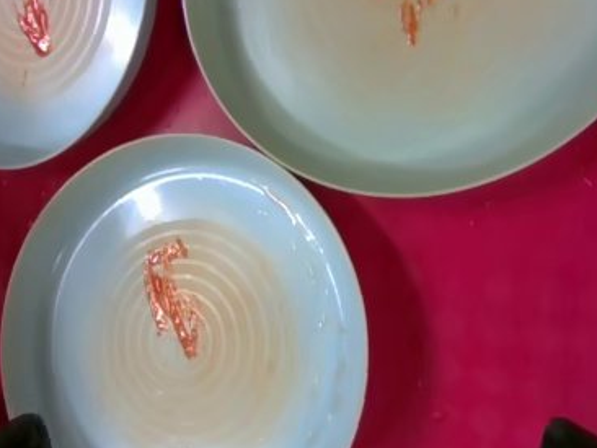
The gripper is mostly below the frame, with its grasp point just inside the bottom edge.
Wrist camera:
my fingertips and the plate at (203, 434): how far apart?
1. 73 cm 2. 16 cm 3. 34 cm 4. 158 cm
2
